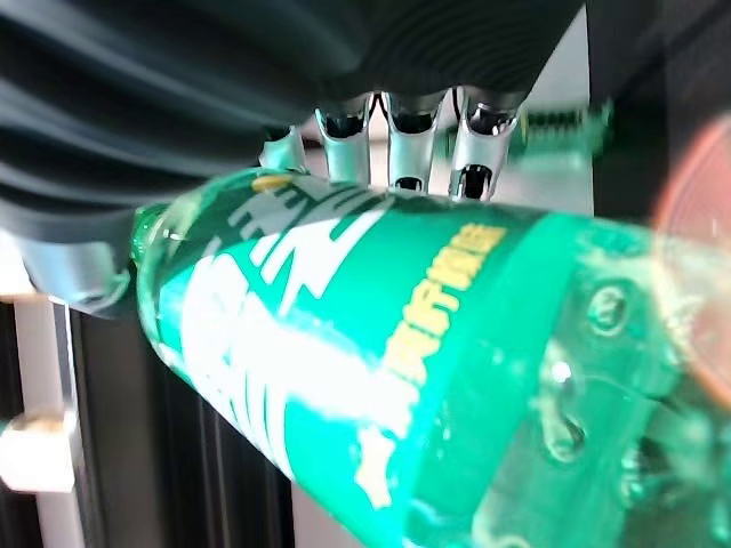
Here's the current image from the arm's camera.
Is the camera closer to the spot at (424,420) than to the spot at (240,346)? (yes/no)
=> Yes
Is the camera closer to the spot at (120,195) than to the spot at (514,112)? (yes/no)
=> Yes
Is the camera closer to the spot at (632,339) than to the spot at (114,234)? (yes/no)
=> Yes
